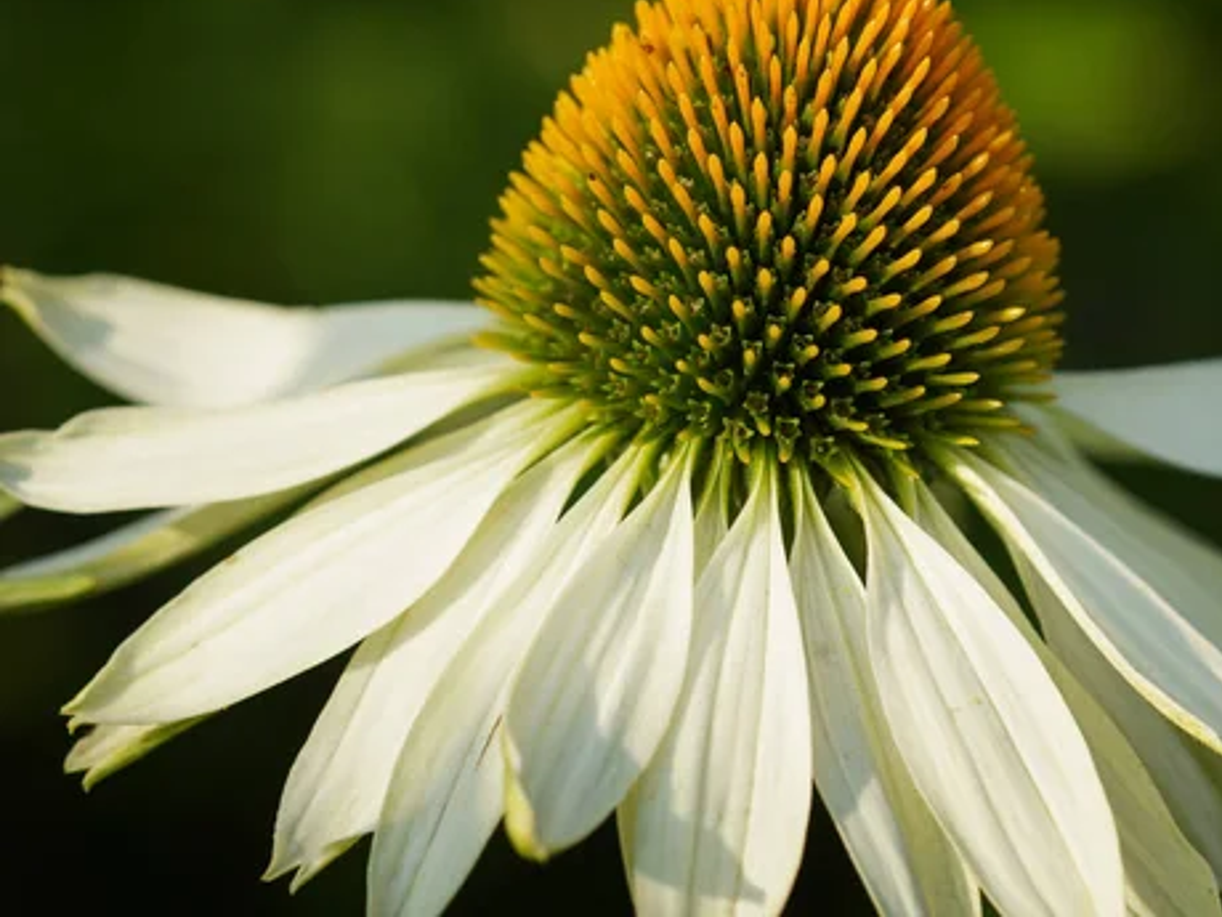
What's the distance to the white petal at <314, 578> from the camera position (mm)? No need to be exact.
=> 157
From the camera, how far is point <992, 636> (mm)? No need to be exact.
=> 154
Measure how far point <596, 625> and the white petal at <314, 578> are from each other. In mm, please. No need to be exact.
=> 18
